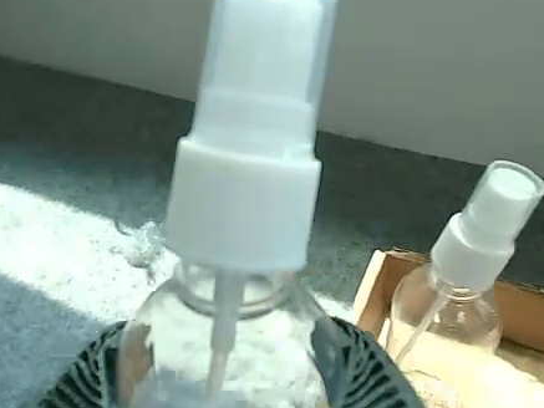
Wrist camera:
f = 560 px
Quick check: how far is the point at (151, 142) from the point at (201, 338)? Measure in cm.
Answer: 36.9 centimetres
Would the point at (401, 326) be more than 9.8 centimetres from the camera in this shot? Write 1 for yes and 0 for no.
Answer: 1
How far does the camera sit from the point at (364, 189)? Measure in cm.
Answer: 39.3 centimetres
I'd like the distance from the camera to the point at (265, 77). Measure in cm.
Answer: 8.6 centimetres
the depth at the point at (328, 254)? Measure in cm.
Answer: 35.2 centimetres
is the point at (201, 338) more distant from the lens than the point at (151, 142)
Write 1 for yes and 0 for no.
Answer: 0
